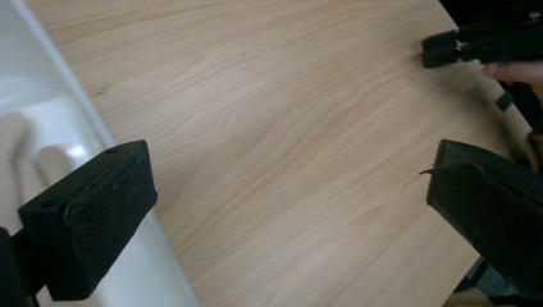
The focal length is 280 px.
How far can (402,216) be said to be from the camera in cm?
31.0

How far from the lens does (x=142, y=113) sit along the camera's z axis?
0.813 ft

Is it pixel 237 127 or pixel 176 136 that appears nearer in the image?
pixel 176 136

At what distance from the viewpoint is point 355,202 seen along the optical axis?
0.294 metres

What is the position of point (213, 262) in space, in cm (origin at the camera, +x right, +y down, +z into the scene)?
(-4.9, 9.1, 23.2)

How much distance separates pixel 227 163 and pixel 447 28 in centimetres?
44.1

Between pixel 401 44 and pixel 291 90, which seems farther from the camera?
pixel 401 44

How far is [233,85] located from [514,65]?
317mm

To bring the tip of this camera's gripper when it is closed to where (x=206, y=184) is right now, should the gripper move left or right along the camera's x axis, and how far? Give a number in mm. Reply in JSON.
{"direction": "left", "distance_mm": 68}

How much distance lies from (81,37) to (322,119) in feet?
0.806

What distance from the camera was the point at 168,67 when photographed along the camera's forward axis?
26.9cm

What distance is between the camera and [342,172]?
30.0 centimetres

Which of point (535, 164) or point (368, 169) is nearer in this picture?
point (368, 169)

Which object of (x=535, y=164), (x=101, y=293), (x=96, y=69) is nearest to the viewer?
(x=101, y=293)

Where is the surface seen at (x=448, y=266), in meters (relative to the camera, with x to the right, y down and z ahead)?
(0.200, 0.128, 0.311)

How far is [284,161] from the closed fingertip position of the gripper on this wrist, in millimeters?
169

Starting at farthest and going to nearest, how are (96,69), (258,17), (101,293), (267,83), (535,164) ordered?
(535,164), (258,17), (267,83), (96,69), (101,293)

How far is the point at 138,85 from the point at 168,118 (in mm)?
41

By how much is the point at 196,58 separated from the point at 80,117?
0.389ft

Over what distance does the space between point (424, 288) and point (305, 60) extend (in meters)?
0.284

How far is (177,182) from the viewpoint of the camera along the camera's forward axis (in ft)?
0.791

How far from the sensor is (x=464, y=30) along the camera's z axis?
0.354m

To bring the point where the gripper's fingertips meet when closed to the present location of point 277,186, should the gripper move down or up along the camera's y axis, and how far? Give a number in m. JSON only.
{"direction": "down", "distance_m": 0.030}

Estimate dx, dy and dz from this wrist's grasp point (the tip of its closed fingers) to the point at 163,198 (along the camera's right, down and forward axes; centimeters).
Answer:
(-10.1, 3.6, 12.1)

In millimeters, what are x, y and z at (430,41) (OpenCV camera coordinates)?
(214, -151, 370)

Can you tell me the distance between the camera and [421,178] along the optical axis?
0.336m

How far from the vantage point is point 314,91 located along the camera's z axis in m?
0.320
